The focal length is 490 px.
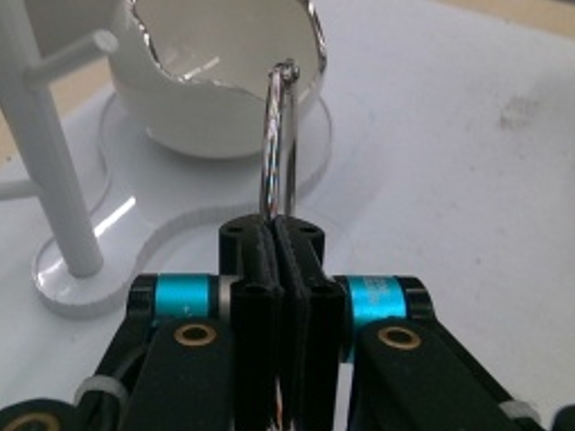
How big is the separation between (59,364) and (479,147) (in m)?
0.322

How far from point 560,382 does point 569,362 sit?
1.5cm

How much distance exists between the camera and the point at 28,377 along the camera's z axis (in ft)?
0.750

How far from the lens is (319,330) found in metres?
0.078

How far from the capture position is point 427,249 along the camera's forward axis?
0.316m

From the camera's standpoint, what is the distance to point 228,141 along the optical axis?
28.8 cm

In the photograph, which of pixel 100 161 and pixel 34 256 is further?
pixel 100 161

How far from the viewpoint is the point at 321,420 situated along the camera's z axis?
0.080m

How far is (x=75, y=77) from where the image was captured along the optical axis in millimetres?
394

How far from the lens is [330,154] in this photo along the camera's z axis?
1.178 feet

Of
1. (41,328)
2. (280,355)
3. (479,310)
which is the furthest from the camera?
(479,310)

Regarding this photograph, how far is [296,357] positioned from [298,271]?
1.5 cm

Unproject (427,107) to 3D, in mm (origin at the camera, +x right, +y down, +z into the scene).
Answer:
(109, -86, 412)

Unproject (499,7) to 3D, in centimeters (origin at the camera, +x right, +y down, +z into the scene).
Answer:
(22.0, -21.8, 55.8)

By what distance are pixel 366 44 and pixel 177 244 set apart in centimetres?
28.1

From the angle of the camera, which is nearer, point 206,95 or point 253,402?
point 253,402

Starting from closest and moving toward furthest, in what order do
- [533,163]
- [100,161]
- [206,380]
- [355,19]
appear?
[206,380], [100,161], [533,163], [355,19]

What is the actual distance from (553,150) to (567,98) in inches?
2.93

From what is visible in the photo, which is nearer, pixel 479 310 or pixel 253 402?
pixel 253 402

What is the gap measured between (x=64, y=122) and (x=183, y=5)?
0.124 meters

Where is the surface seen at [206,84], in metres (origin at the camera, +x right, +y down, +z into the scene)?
(-0.042, -0.067, 0.252)

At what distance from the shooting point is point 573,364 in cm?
27.5

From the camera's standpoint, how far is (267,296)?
3.13 inches
